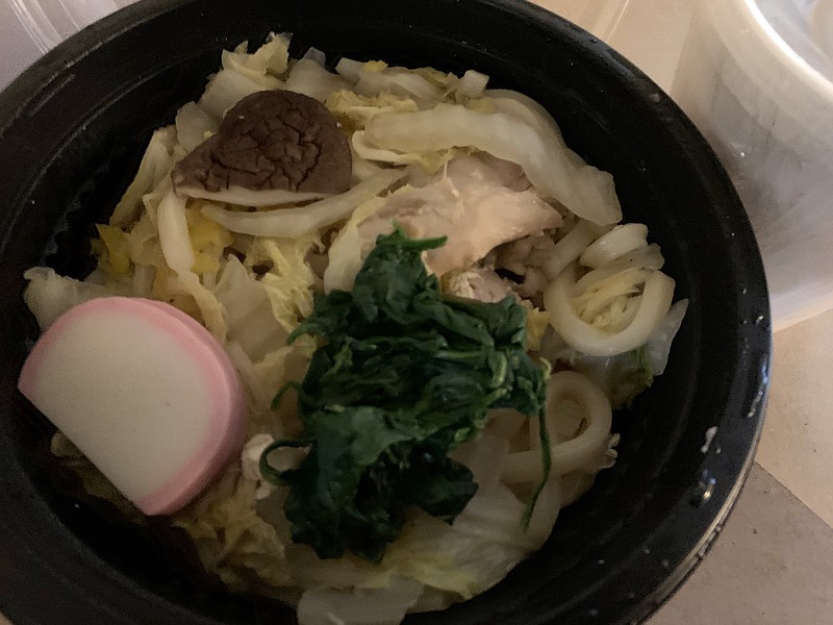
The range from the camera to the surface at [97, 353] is 293 mm.
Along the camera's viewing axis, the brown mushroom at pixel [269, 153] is 311 mm out.
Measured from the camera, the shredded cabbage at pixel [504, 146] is 317 mm away.
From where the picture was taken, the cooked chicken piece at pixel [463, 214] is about 314 mm away.
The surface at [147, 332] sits 294 mm from the camera.
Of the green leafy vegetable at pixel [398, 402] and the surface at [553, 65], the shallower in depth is the green leafy vegetable at pixel [398, 402].
